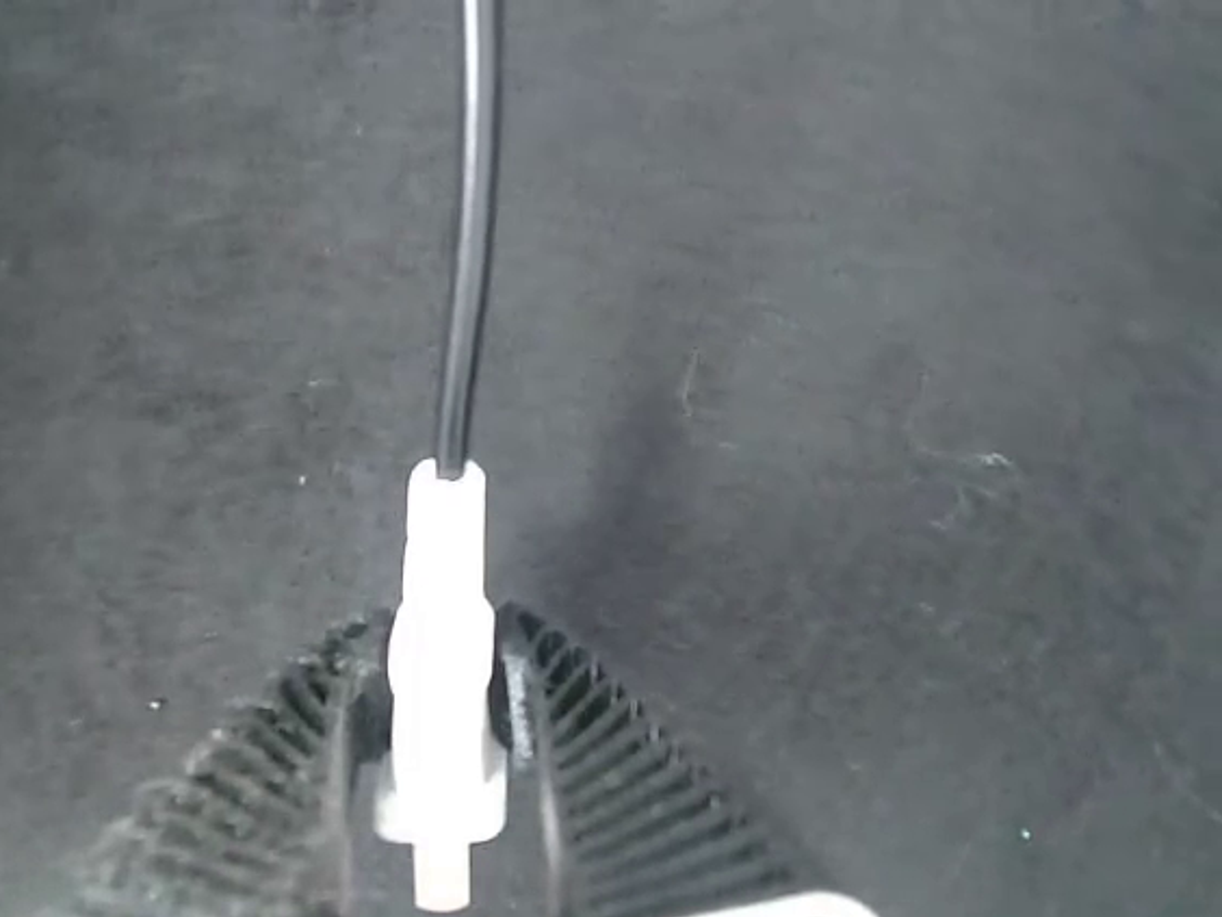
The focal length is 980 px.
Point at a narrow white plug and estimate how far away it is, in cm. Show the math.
Location: (443, 781)
Endpoints: (433, 909), (464, 472)
Span in pixels = √((464 − 433)² + (909 − 472)²) = 438 px
Actual span ≈ 5.5 cm
Depth = focal length × actual span ÷ span in pixels = 980 × 5.5 ÷ 438 = 12.3 cm
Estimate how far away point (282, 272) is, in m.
0.143
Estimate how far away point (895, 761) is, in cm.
15.4
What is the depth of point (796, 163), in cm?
14.1
